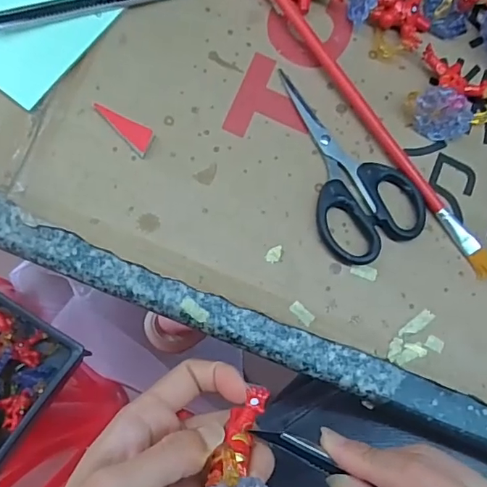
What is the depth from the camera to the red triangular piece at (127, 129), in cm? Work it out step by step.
Edges: (94, 103), (146, 153)
True size parallel to the image plane ≈ 4.3 cm
Size in the image = √((146 − 94)² + (153 − 103)²) = 72 px
Focal length ≈ 500 px
Depth = focal length × true size / size in the image = 500 × 4.3 / 72 = 29.9 cm
